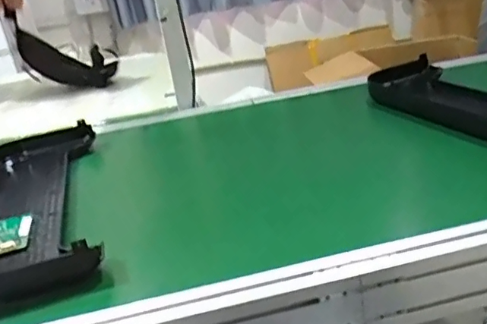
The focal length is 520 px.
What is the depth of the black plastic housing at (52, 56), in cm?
136.5
